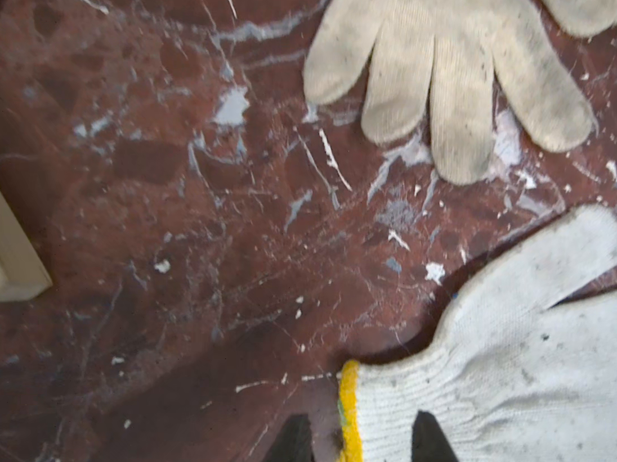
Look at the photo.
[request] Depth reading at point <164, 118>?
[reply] 7.6 inches.
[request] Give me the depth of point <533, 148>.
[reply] 7.1 inches.
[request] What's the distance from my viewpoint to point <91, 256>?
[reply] 7.4 inches.
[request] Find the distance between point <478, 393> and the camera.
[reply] 6.4 inches.
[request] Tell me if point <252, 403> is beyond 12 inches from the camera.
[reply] No.
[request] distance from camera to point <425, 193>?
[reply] 7.1 inches.
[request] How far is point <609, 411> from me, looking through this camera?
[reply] 6.3 inches.
